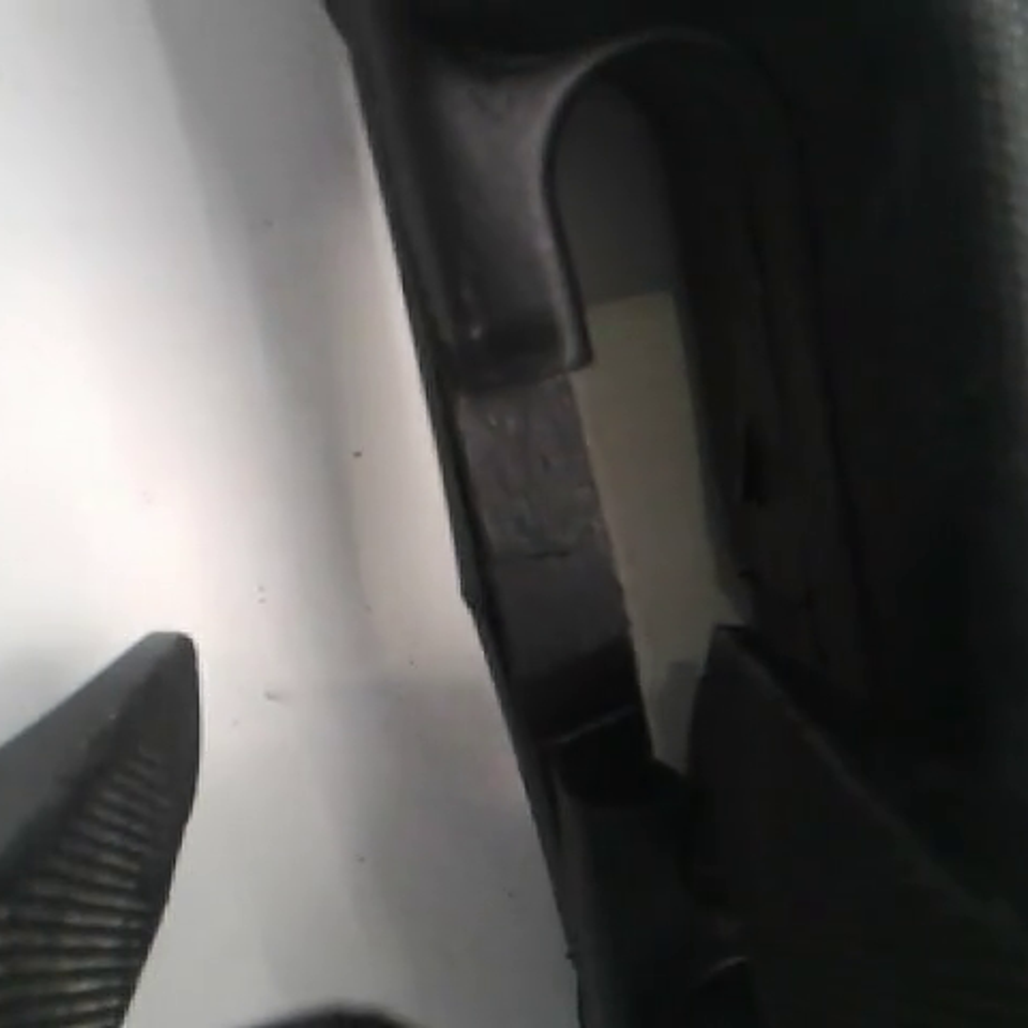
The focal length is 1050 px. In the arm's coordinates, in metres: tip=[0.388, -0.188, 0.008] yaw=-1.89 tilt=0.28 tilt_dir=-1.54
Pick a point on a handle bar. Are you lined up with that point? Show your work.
Handle bar: pixel (525, 495)
Going straight down, the gripper lands at: (392, 623)
Error right in the image ≈ 0.007 m
Error up in the image ≈ 0.029 m
Image right, in the arm's axes = (cos(yaw), sin(yaw)) = (cos(-1.89), sin(-1.89)) = (-0.314, -0.949)
Image up, in the arm's axes = (-sin(yaw), cos(yaw)) = (0.949, -0.314)
Move = error right * image right + error up * image up = 0.007 * (-0.314, -0.949) + 0.029 * (0.949, -0.314) = (0.025, -0.016) m
Target = tip + move = (0.388, -0.188) + (0.025, -0.016) = (0.413, -0.204) m
Distance to move = sqrt(0.025^2 + (-0.016)^2) = 0.030 m
Lined up (within 0.02 m)? 0.030 >= 0.02, so no
